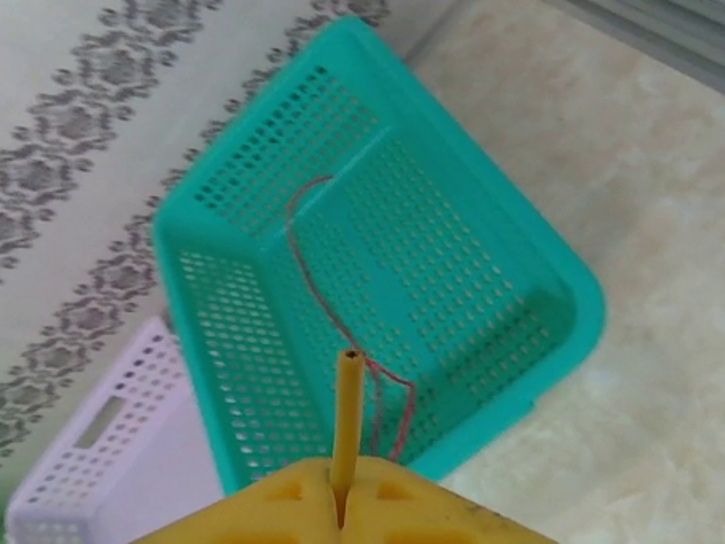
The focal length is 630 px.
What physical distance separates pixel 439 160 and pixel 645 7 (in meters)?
0.196

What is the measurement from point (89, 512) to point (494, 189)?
53.3cm

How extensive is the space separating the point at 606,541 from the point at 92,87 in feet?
1.604

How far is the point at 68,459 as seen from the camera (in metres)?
0.593

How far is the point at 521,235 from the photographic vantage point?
35.5cm

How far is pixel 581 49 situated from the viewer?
0.494 m

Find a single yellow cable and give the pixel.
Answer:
(348, 409)

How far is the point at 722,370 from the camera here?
1.195 feet

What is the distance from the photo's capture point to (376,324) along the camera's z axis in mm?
511

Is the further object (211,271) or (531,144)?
(211,271)

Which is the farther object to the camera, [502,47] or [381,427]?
[502,47]

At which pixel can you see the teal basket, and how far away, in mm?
[198,296], 522 mm

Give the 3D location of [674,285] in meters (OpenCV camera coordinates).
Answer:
(0.192, 0.008, 0.395)

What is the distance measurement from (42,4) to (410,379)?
38.6cm

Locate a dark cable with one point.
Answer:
(307, 274)

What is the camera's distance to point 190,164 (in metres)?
0.588

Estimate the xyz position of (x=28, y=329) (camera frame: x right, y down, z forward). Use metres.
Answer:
(-0.334, 0.057, 0.618)

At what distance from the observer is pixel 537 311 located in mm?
435

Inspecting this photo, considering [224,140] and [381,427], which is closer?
[381,427]

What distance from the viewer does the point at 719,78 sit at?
43.5 cm
